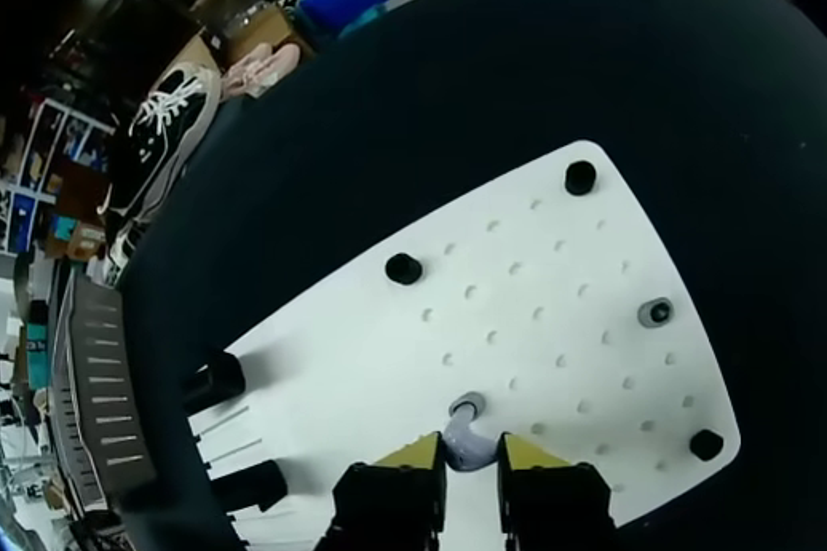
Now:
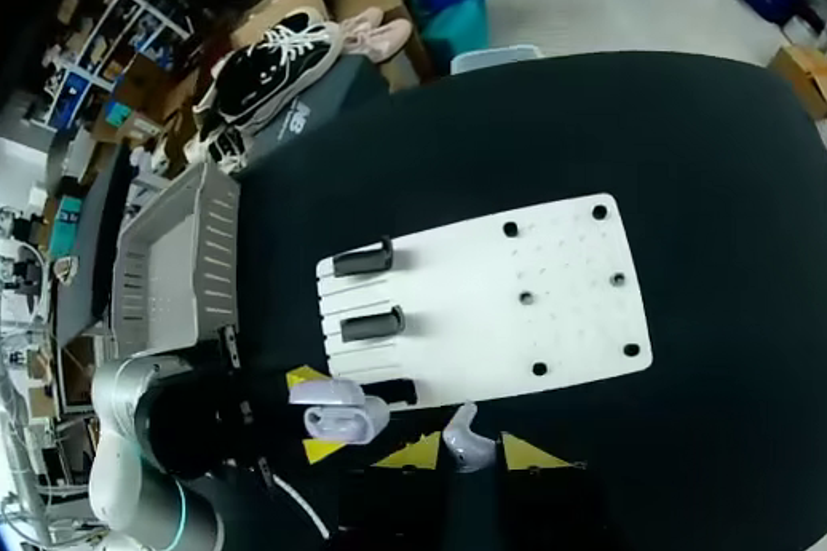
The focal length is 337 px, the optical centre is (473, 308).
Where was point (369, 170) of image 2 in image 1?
[211, 233]
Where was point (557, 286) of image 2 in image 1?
[529, 362]
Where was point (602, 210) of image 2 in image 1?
[585, 171]
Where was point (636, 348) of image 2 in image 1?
[710, 439]
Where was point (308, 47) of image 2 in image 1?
[183, 104]
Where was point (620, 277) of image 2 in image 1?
[661, 307]
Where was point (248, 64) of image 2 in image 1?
[130, 146]
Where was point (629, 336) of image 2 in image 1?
[697, 414]
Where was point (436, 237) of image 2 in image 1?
[293, 318]
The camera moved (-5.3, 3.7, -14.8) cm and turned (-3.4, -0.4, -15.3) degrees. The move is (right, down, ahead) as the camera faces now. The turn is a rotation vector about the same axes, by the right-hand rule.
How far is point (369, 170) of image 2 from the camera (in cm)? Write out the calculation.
Match in image 1: (211, 233)
Lens distortion: too large to triangulate
Depth ~ 32.9 cm
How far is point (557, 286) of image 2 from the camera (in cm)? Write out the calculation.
Match in image 1: (529, 362)
Lens distortion: small
Without the rotation = (529, 362) rotated by (3.4, 0.4, 15.3) degrees = (517, 355)
Disparity in y = 355 - 286 = 69 px
Pixels from centre = 355 - 308 = 47 px
Depth = (focal length * move down - pixels from centre * move ahead) / disparity = (337 * 3.7 - 47 * (-14.8)) / 69 = (1246.9 - (-695.6)) / 69 = 1942.5 / 69 = 28.2 cm
